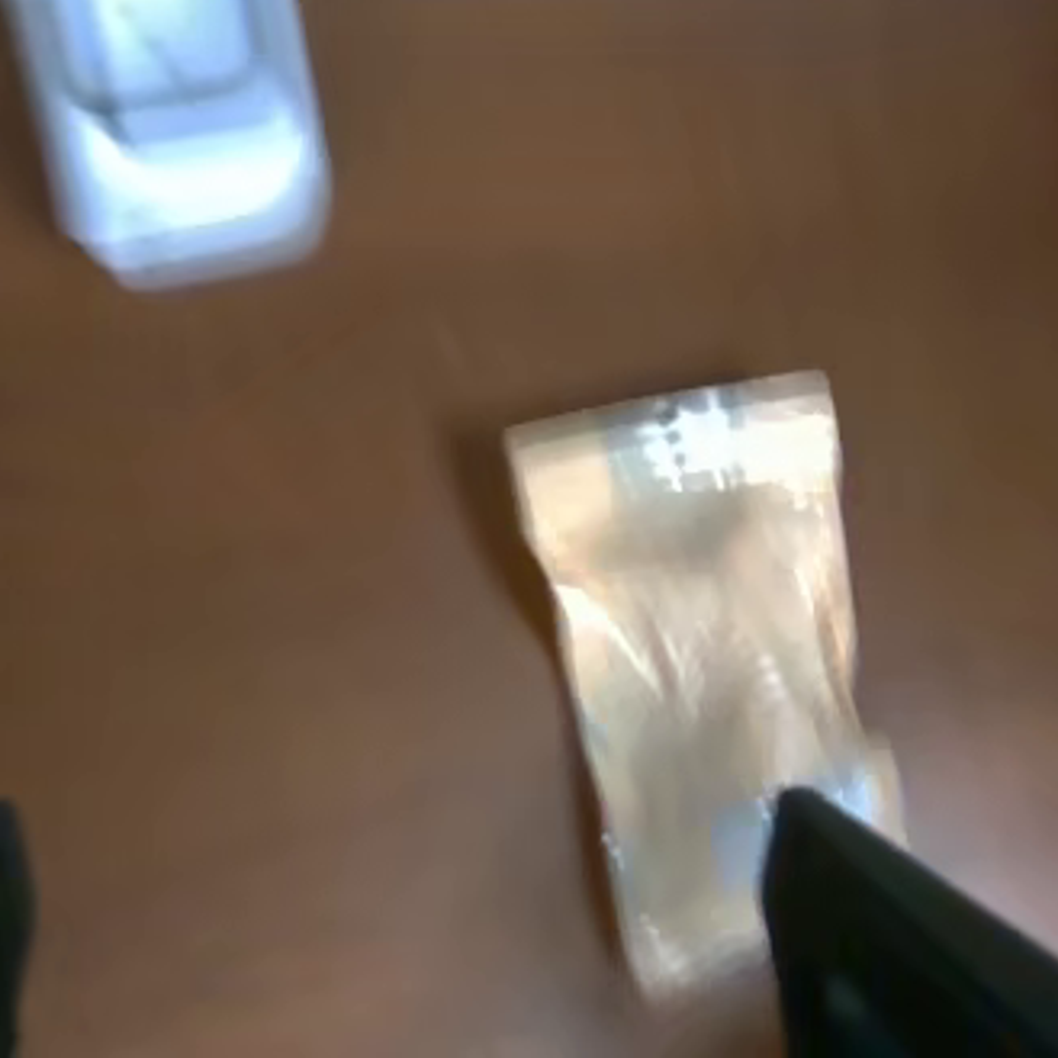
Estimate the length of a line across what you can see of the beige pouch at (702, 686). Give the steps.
Physical size ≈ 11.2 cm
Edges: (579, 713), (849, 655)
Apparent size = √((849 − 579)² + (713 − 655)²) = 276 px
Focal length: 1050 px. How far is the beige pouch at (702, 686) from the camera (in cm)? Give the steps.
Distance from the camera = focal length × physical size ÷ apparent size = 1050 × 11.2 ÷ 276 = 42.6 cm
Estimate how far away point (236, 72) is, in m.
0.35
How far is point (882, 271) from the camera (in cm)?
48.8
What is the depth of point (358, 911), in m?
0.39
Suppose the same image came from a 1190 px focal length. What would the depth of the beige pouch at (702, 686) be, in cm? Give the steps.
Distance from the camera = focal length × physical size ÷ apparent size = 1190 × 11.2 ÷ 276 = 48.3 cm
